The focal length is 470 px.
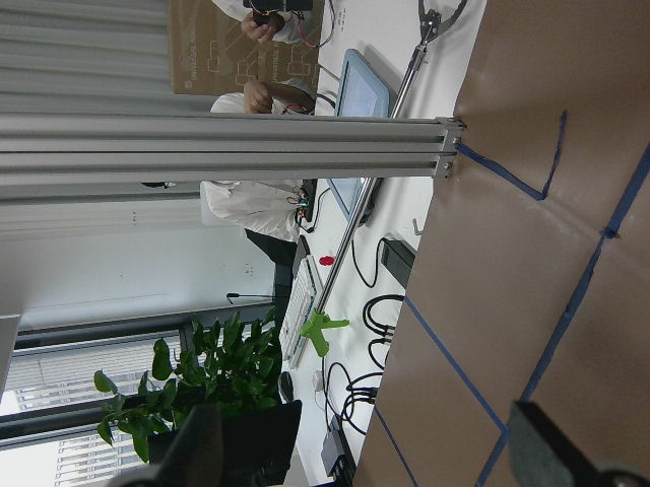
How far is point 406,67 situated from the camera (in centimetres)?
78.4

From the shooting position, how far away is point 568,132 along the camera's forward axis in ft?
1.341

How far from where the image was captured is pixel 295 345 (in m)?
1.423

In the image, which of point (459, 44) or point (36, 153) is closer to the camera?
point (36, 153)

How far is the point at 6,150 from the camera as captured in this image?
0.389m

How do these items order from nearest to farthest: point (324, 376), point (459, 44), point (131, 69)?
point (459, 44)
point (324, 376)
point (131, 69)

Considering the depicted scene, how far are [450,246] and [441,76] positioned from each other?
0.276 metres

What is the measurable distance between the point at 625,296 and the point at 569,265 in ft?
0.186

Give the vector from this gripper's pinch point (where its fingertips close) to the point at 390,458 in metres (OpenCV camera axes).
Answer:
(0.088, 0.301, 0.620)

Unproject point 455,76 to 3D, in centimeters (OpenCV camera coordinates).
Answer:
(17.7, -23.3, 66.6)

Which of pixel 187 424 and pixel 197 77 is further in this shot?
pixel 197 77

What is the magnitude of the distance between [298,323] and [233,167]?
37.19 inches

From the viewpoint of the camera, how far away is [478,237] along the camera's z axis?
0.529 meters

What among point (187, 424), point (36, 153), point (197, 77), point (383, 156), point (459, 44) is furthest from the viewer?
point (197, 77)

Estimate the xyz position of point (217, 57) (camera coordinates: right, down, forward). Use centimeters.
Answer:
(-62.8, -102.3, 261.4)

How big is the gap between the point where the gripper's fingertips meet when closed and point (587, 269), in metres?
0.322

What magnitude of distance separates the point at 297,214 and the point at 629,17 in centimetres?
103.1

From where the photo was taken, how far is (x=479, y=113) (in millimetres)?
510

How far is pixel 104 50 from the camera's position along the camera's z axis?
9.208 feet

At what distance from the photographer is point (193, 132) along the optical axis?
43.7 centimetres

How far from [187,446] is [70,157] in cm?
36.8

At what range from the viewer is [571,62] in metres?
0.400

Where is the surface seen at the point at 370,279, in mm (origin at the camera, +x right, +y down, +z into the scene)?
(81, 80, 965)

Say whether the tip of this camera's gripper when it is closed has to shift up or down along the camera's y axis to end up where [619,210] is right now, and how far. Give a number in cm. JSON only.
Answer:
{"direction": "up", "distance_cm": 8.4}

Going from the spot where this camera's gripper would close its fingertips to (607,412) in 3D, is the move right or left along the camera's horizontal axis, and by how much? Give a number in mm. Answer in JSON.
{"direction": "right", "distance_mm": 223}

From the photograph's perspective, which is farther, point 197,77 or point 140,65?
point 140,65

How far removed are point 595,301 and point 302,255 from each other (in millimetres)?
1010
